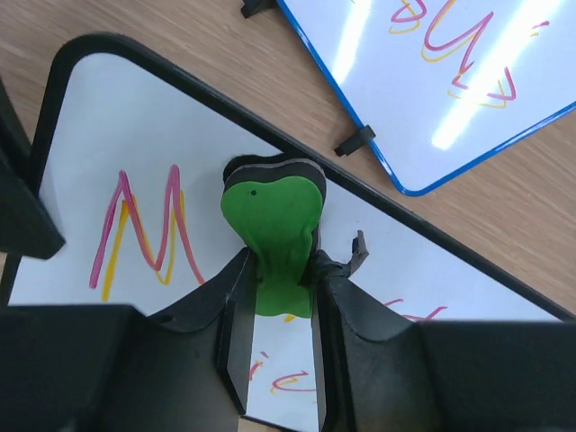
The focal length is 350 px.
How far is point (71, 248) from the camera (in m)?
0.163
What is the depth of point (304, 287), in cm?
14.2
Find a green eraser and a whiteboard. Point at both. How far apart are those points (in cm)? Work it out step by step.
Green eraser: at (274, 211), depth ~ 12.3 cm
Whiteboard: at (108, 135), depth ~ 13.2 cm
Offset across the image ~ 6.9 cm
Depth offset = 13.2 - 12.3 = 0.9 cm
Total distance = sqrt(offset across the image**2 + depth offset**2) = sqrt(6.9**2 + 0.9**2) = 7.0 cm
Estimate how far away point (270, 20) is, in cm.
31.4
